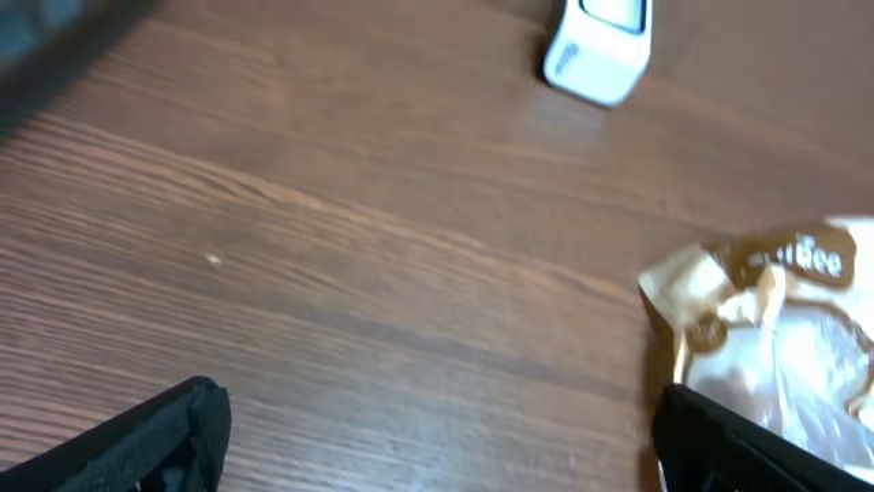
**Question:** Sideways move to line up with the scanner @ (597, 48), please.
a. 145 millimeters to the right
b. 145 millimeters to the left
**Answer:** a.

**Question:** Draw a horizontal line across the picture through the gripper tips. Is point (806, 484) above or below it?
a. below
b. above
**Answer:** a.

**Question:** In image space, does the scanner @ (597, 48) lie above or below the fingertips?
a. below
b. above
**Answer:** b.

